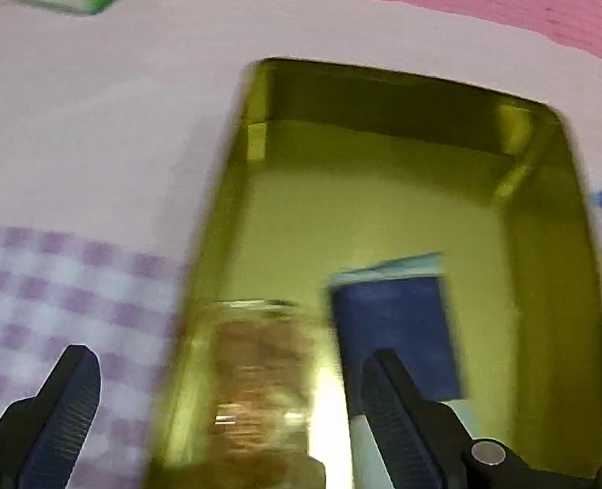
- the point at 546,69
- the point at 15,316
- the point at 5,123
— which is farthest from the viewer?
the point at 546,69

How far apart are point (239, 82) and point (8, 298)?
0.19 metres

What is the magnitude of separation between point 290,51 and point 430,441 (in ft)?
0.92

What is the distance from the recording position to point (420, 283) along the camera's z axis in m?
0.22

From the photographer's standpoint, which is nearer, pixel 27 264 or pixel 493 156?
pixel 27 264

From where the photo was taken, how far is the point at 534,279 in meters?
0.24

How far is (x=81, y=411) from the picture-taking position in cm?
9.4

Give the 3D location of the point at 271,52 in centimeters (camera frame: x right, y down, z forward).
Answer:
(-1.7, -12.7, 30.6)

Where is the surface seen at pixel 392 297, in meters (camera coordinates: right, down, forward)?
(0.041, 0.023, 0.212)

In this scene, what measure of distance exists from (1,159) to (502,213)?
0.968 ft

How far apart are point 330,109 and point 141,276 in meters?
0.14

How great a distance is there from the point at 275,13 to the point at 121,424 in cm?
29.1

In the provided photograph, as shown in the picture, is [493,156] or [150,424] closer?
[150,424]

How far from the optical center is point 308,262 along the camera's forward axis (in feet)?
0.77

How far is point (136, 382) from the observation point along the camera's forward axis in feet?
0.65

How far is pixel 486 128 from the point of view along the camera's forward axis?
25.7cm

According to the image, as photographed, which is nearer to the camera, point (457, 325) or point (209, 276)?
point (209, 276)

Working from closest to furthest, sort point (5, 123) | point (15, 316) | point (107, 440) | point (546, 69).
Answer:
point (107, 440) < point (15, 316) < point (5, 123) < point (546, 69)

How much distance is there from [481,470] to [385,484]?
4.45 inches

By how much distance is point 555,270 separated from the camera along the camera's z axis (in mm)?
232

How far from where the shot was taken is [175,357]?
0.534 feet

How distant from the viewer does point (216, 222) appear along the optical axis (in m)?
0.20

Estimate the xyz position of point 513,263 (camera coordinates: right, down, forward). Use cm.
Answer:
(11.4, 1.1, 24.2)
